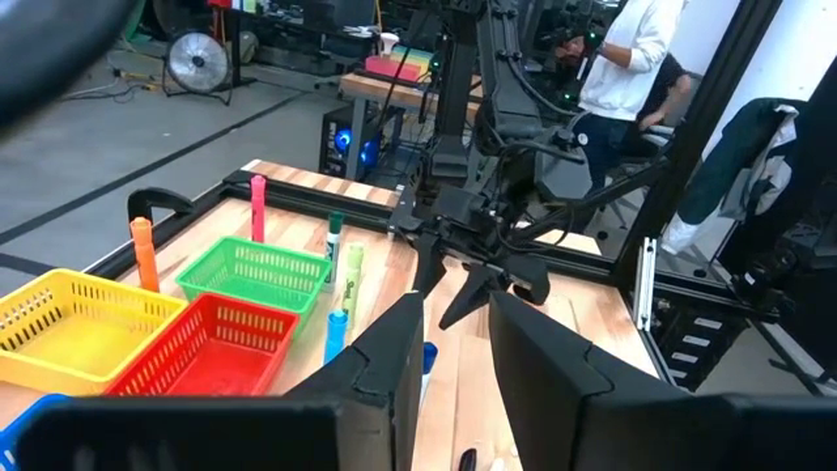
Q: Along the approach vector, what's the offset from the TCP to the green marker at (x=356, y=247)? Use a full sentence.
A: The along-axis distance from the fingertips to the green marker at (x=356, y=247) works out to 35.3 cm.
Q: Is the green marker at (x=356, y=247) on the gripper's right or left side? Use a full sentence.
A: With the gripper as reference, the green marker at (x=356, y=247) sits to the left.
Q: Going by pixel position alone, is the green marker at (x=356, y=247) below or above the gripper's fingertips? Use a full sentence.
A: In the 2D image, the green marker at (x=356, y=247) is above the gripper's fingertips.
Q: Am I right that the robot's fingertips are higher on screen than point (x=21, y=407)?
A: Yes.
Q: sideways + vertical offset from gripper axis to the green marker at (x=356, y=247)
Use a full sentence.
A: Aligning the claw with the green marker at (x=356, y=247) in the end effector's frame takes 8.5 cm to the left and 11.8 cm down.
